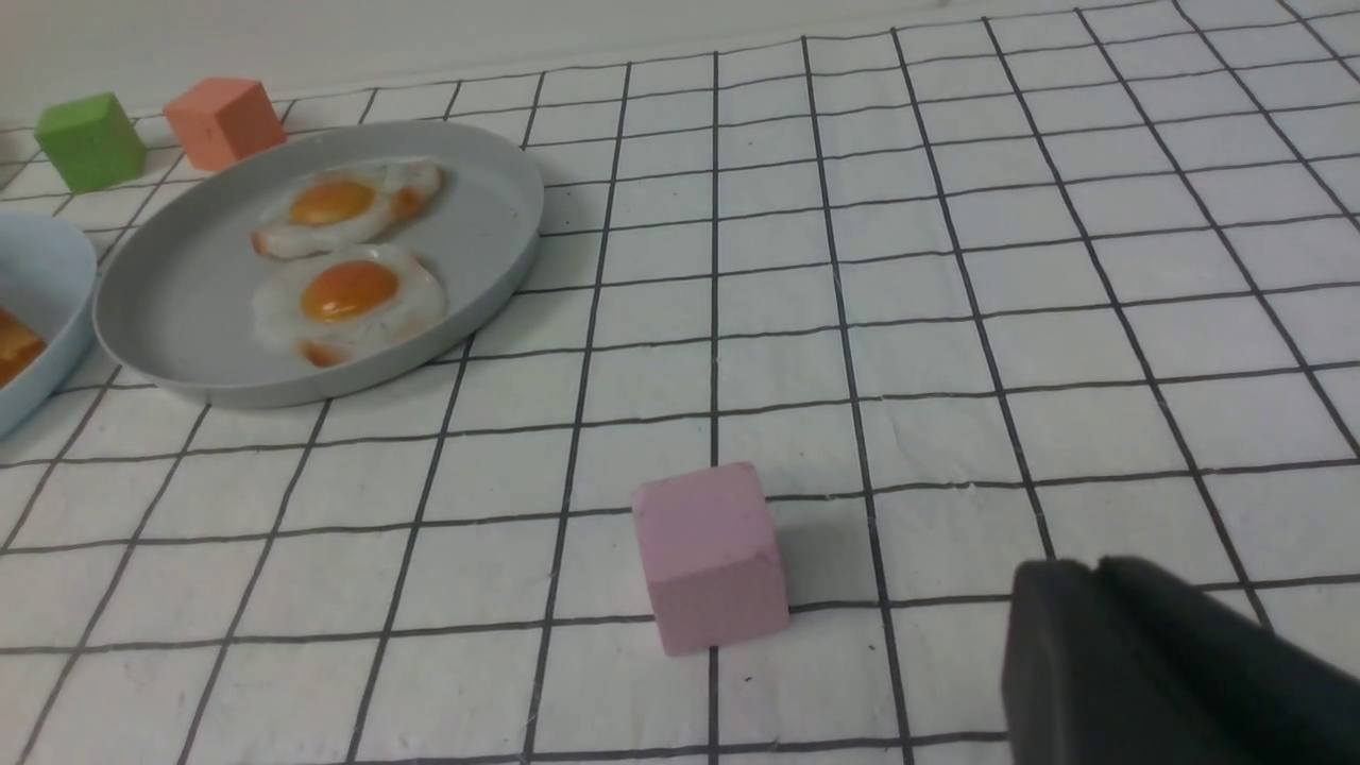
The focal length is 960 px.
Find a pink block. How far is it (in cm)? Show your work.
Location: (701, 516)
Edges: (690, 474), (730, 641)
Apparent size = √((730 − 690)² + (641 − 474)²) = 172 px
Physical size ≈ 4.6 cm
Distance from the camera = focal length × physical size / apparent size = 960 × 4.6 / 172 = 25.7 cm
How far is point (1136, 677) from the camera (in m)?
0.089
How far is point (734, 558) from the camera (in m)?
0.240
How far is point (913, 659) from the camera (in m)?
0.254
